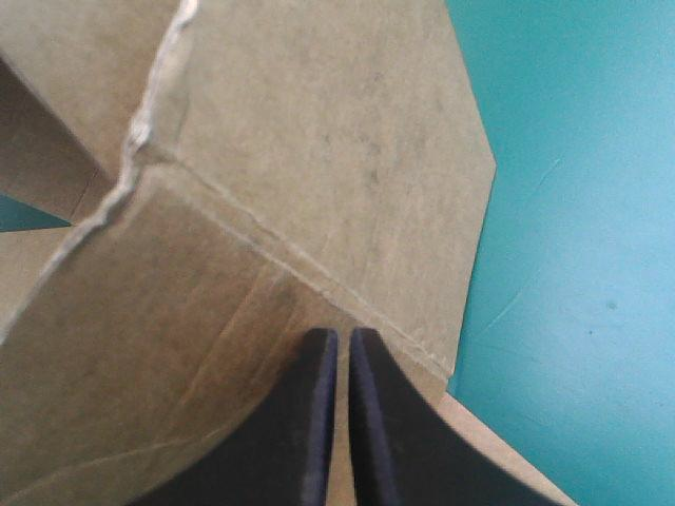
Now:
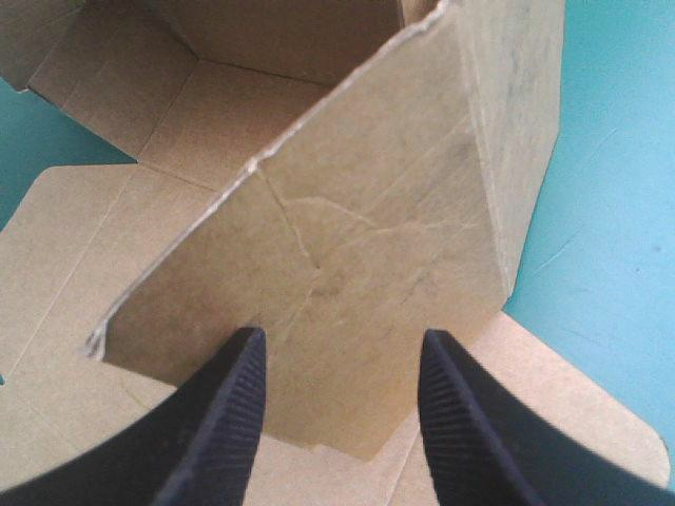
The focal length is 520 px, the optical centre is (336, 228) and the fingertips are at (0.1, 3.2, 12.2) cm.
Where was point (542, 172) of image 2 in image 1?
[478, 220]
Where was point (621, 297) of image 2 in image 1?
[573, 368]
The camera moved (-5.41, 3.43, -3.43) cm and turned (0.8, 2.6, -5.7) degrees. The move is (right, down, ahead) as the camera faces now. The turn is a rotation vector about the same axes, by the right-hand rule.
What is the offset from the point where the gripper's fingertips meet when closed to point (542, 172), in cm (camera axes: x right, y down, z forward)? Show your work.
Same point in image 1: (478, 220)
Lens distortion: small
With the camera's turn undone = (478, 220) rotated by (-0.8, -2.6, 5.7) degrees = (453, 240)
Disparity in x = 453 - 542 = -89 px
Pixels from centre = 453 - 336 = 117 px
Depth = (focal length * move right - pixels from centre * move ahead) / disparity = (520 * (-5.41) - 117 * (-3.43)) / (-89) = (-2813.2 - (-401.31)) / (-89) = -2411.89 / (-89) = 27.1 cm
Right of the camera = (x - centre x) * depth / focal length = (542 - 336) * 27.1 / 520 = 10.7 cm
Down from the camera = (y - centre y) * depth / focal length = (172 - 228) * 27.1 / 520 = -2.9 cm
From the fingertips = (right, down, depth) - fingertips = (10.7, -2.9, 27.1) - (0.1, 3.2, 12.2) = (10.6, -6.1, 14.9) cm
If I closed now, would that point be between the fingertips? no
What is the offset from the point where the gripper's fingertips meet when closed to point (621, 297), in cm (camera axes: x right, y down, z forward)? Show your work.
Same point in image 1: (573, 368)
Lens distortion: small
With the camera's turn undone = (573, 368) rotated by (-0.8, -2.6, 5.7) degrees = (531, 395)
Disparity in y = 395 - 297 = 98 px
Pixels from centre = 395 - 228 = 167 px
Depth = (focal length * move down - pixels from centre * move ahead) / disparity = (520 * 3.43 - 167 * (-3.43)) / 98 = (1783.6 - (-572.81)) / 98 = 2356.41 / 98 = 24.0 cm
Right of the camera: about 13.0 cm
Down from the camera: about 3.2 cm
From the fingertips = (right, down, depth) - fingertips = (13.0, 3.2, 24.0) - (0.1, 3.2, 12.2) = (12.9, 0.0, 11.8) cm
If I closed now, would that point be between the fingertips? no
